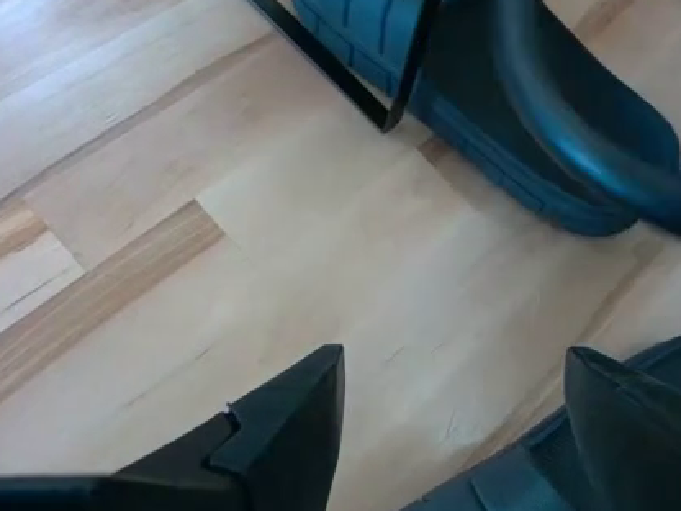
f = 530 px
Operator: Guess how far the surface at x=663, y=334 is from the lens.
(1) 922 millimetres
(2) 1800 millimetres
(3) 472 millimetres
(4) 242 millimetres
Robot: (4)
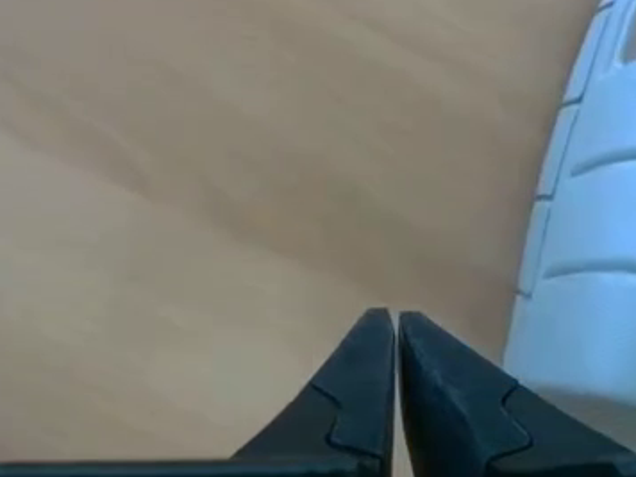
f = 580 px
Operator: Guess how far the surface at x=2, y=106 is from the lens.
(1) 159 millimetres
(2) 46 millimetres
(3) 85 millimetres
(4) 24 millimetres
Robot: (1)
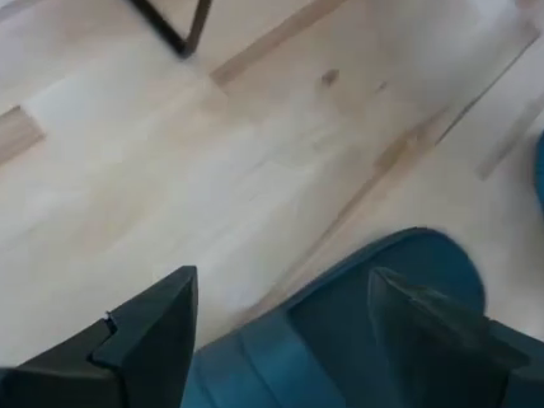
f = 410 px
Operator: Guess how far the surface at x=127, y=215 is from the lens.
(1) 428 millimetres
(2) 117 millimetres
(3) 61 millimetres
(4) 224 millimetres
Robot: (4)
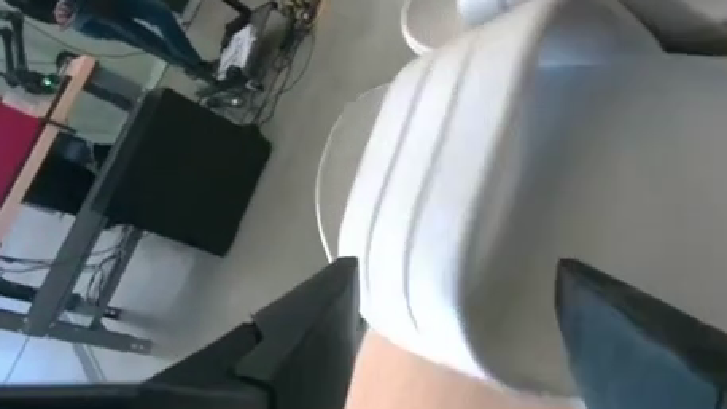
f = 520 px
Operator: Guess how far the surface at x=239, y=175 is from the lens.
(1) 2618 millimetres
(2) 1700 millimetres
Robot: (1)
